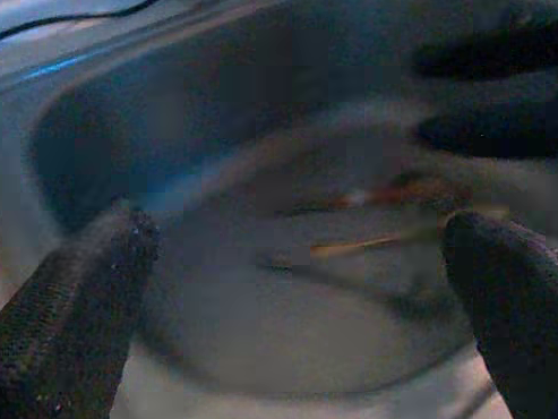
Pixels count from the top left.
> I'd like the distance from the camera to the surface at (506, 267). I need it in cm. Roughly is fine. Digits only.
8
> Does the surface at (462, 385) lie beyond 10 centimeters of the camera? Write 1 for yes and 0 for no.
1
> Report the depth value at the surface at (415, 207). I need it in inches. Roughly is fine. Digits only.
20
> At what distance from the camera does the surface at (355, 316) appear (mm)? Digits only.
418
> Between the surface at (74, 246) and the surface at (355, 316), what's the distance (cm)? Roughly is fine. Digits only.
37
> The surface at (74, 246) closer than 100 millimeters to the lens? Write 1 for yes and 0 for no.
1
